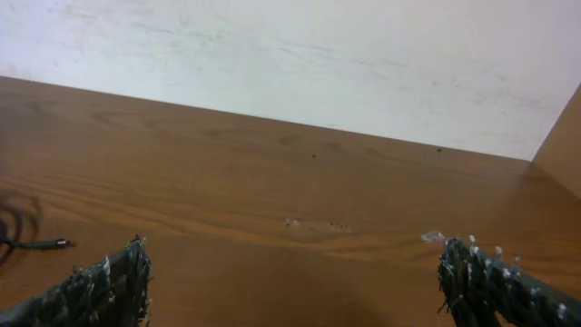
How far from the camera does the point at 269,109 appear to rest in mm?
593

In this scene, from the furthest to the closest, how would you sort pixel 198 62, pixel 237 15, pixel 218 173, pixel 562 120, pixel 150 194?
pixel 562 120 > pixel 198 62 > pixel 237 15 > pixel 218 173 > pixel 150 194

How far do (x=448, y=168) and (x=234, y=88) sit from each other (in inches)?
17.02

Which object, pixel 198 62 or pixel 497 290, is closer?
pixel 497 290

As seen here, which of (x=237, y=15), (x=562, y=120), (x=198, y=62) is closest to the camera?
(x=237, y=15)

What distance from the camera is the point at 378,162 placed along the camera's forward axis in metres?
0.52

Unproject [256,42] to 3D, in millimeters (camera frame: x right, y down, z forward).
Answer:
(-57, -216, 529)

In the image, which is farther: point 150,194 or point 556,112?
point 556,112

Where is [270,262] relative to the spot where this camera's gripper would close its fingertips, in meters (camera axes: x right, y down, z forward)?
(-0.017, 0.067, 0.205)

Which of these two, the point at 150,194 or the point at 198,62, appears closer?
the point at 150,194

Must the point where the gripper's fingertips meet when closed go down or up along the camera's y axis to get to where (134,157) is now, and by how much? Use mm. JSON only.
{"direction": "up", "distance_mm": 41}

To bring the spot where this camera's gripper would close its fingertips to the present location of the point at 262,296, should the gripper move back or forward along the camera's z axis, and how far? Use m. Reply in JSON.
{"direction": "forward", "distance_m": 0.171}

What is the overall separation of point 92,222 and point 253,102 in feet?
1.19

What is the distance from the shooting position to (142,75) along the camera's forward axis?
56.7 centimetres

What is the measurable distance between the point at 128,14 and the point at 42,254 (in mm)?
430

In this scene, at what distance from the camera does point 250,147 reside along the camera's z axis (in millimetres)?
492

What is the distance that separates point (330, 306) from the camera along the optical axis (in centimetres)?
26.7

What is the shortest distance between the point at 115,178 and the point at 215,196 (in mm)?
129

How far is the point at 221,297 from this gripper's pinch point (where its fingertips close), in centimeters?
19.3

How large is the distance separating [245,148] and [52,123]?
0.30 m

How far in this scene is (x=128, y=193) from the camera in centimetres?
35.2

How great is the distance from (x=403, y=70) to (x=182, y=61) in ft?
1.35

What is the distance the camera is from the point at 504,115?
23.07 inches

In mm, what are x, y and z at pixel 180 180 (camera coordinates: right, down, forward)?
(-142, 24, 388)

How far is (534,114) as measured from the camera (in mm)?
584

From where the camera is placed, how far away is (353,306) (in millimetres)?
271

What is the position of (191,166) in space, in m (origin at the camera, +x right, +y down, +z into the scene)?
(-0.138, 0.006, 0.419)
